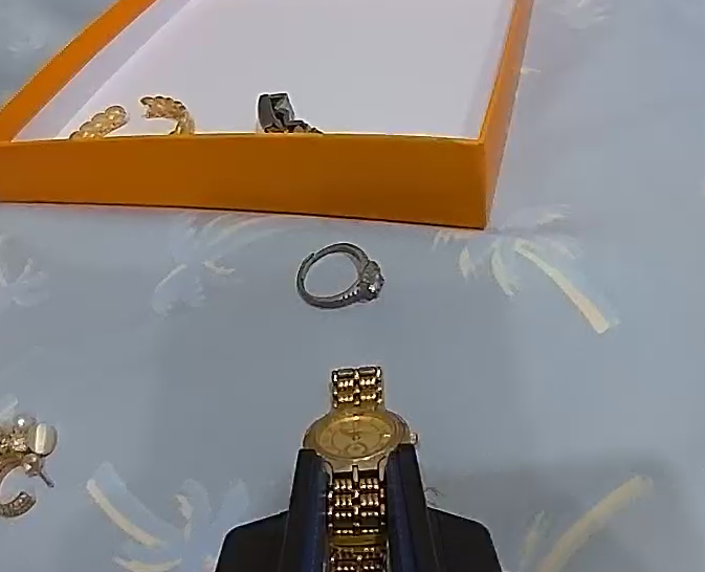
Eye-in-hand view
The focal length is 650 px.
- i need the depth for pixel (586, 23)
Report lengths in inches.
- Looks like 10.2 inches.
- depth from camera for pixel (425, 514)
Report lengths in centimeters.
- Somewhere near 9.2 centimeters.
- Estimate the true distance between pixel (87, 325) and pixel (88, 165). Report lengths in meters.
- 0.062 meters
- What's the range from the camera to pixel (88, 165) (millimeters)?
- Pixel (88, 165) sits about 215 millimeters away.
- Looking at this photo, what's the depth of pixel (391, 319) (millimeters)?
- Its depth is about 169 millimeters.
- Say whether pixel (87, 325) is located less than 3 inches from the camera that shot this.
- No
